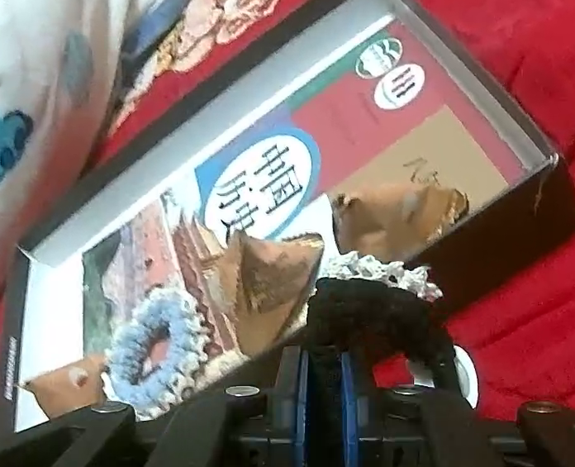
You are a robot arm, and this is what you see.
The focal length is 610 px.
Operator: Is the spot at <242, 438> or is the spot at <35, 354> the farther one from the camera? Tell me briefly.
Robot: The spot at <35, 354> is the more distant one.
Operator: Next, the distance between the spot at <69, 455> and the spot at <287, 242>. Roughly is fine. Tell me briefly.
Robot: Somewhere around 217 millimetres.
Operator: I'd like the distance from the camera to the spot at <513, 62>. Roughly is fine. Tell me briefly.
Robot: I'd say 250 millimetres.
